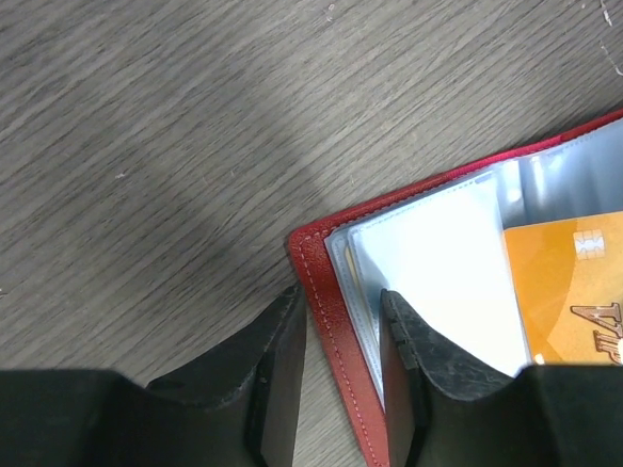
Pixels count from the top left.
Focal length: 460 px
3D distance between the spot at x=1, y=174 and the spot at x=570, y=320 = 7.2 inches
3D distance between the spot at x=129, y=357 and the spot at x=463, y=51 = 5.5 inches
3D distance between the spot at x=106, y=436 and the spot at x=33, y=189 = 4.3 inches
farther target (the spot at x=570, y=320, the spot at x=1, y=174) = The spot at x=570, y=320
